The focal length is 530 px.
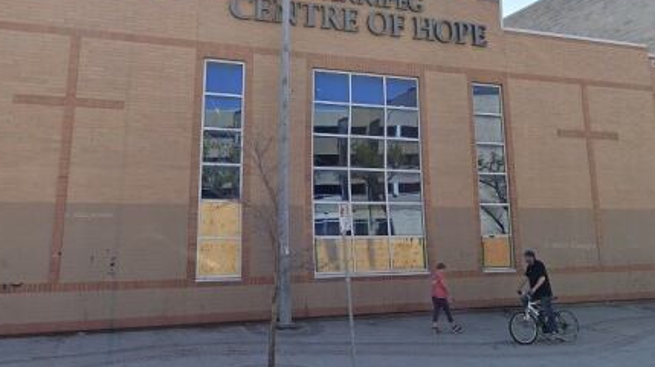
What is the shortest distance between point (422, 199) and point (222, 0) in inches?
319

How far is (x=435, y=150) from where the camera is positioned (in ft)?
54.0

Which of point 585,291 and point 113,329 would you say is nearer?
point 113,329

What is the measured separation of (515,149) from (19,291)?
1467 centimetres

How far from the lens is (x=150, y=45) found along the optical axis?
13220 millimetres

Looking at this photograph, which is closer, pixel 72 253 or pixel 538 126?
pixel 72 253

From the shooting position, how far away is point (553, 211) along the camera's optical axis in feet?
59.1

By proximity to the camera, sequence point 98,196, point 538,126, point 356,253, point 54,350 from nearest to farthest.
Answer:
point 54,350 → point 98,196 → point 356,253 → point 538,126

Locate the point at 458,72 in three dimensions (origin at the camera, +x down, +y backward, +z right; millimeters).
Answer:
(-3496, -17068, 4017)

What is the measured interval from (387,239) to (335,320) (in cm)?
279

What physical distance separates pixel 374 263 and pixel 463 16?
841 cm

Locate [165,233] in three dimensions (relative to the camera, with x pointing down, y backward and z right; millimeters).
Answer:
(1233, -13010, -4063)

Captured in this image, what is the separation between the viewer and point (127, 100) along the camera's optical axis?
12863mm

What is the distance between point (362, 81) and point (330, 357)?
8.21 metres

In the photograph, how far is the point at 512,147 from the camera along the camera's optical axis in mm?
17615

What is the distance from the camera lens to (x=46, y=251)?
1186cm

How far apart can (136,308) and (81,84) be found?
222 inches

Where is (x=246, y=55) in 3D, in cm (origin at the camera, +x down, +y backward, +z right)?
(-354, -1436, -226)

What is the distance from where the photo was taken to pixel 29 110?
11.9 meters

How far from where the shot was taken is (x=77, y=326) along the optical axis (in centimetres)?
1195

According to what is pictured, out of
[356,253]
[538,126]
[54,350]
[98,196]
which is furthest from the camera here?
[538,126]

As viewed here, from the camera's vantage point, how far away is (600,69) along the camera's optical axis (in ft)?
64.2
